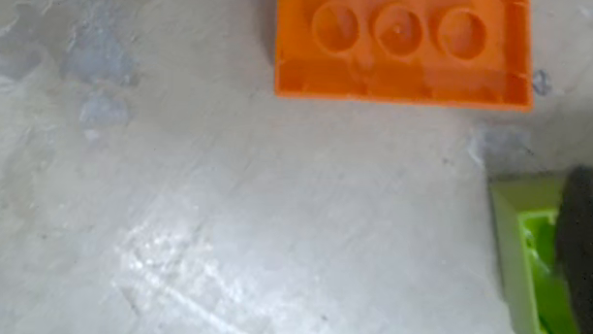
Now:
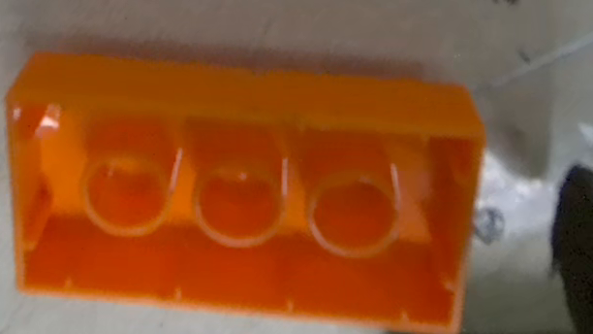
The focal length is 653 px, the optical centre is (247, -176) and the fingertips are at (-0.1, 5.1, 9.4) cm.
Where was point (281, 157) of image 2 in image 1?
[421, 1]
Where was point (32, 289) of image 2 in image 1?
[283, 93]
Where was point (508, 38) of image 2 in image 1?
out of view
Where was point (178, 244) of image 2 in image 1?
[366, 61]
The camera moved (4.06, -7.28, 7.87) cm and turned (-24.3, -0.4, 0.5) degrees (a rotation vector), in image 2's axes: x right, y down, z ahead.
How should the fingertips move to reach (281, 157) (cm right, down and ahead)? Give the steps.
Match in image 1: (421, 1)
Lens distortion: small
With the camera's turn undone = (421, 1) rotated by (24.3, 0.4, -0.5) degrees = (422, -282)
Shift in y = -282 - 157 = -439 px
Pixels from centre = -282 - (-176) = -106 px
Depth = (focal length · move down - pixels from centre · move ahead) / shift = (653 · (-7.28) - (-106) · 7.87) / (-439) = (-4753.84 - (-834.22)) / (-439) = -3919.62 / (-439) = 8.9 cm
Right of the camera ≈ 0.5 cm
Down from the camera ≈ 4.3 cm
Offset = (right, down, depth) - fingertips = (0.5, 4.3, 8.9) - (-0.1, 5.1, 9.4) = (0.6, -0.8, -0.5) cm
Would the fingertips close on that exact spot? yes
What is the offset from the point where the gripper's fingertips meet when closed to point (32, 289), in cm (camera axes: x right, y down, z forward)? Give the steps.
Match in image 1: (283, 93)
Lens distortion: small
With the camera's turn undone = (283, 93) rotated by (24.3, 0.4, -0.5) degrees = (286, -198)
Shift in y = -198 - 289 = -487 px
Pixels from centre = -198 - (-176) = -22 px
Depth = (focal length · move down - pixels from centre · move ahead) / shift = (653 · (-7.28) - (-22) · 7.87) / (-487) = (-4753.84 - (-173.14)) / (-487) = -4580.7 / (-487) = 9.4 cm
Right of the camera ≈ -3.1 cm
Down from the camera ≈ 6.3 cm
Offset = (right, down, depth) - fingertips = (-3.1, 6.3, 9.4) - (-0.1, 5.1, 9.4) = (-3.0, 1.2, 0.0) cm
Would the fingertips close on that exact spot? maybe
